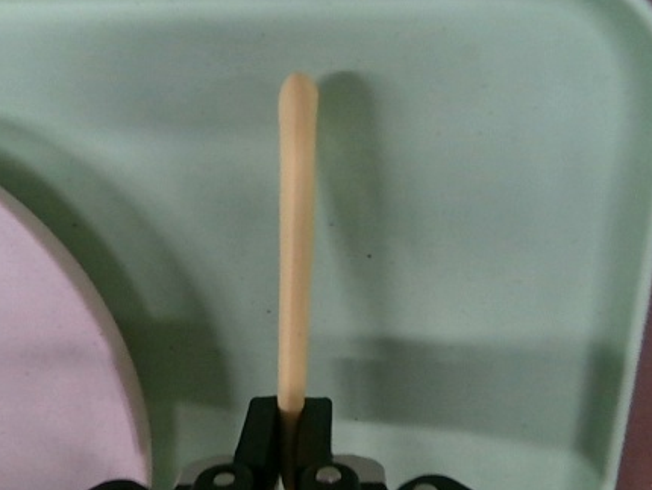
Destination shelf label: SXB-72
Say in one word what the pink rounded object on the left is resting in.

Tray

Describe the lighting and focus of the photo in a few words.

Dim with soft shadows, slightly blurry

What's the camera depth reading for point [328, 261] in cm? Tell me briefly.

Depth: 16.8 centimetres.

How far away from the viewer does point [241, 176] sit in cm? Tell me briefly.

About 16.7 centimetres.

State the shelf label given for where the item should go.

The item should go to shelf SXB-72.

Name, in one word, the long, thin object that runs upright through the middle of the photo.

Stick

